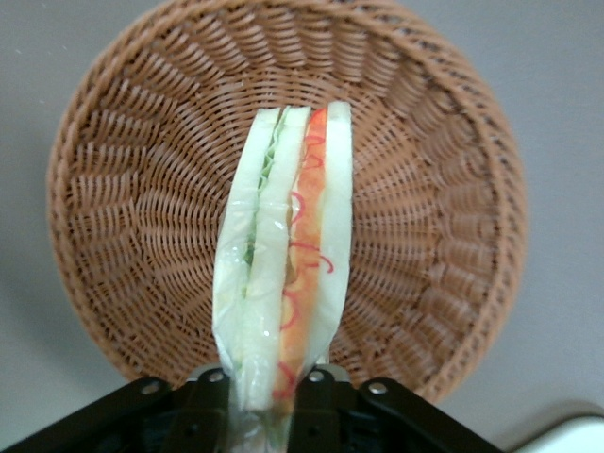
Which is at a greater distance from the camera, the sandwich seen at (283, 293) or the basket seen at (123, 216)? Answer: The basket
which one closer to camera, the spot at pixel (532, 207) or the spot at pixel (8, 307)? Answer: The spot at pixel (532, 207)
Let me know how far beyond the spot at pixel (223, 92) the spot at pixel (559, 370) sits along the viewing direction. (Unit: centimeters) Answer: 3.7 centimetres
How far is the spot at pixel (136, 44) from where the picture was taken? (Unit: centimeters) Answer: 20.1 centimetres
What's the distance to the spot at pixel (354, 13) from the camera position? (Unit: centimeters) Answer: 18.5 centimetres
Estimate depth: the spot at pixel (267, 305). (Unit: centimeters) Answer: 12.4 centimetres
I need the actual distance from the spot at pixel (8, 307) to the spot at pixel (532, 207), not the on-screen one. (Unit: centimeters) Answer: 43.2 centimetres
